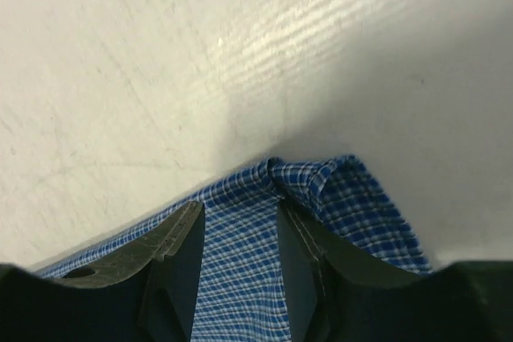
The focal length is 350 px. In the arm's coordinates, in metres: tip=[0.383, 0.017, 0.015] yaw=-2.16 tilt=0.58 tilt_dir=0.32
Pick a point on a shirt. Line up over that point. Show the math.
Shirt: pixel (367, 206)
Going straight down, the gripper lands at: (237, 201)
Offset right in the picture ≈ 0.052 m
Offset up in the picture ≈ 0.014 m
Picture right, in the arm's axes = (cos(yaw), sin(yaw)) = (cos(-2.16), sin(-2.16)) = (-0.556, -0.831)
Picture up, in the arm's axes = (-sin(yaw), cos(yaw)) = (0.831, -0.556)
Move = offset right × picture right + offset up × picture up = 0.052 × (-0.556, -0.831) + 0.014 × (0.831, -0.556) = (-0.017, -0.051) m
New position = tip + move = (0.383, 0.017) + (-0.017, -0.051) = (0.366, -0.034) m
Length of the move = √((-0.017)² + (-0.051)²) = 0.054 m
Already lined up (within 0.02 m)? 0.054 ≥ 0.02, so no
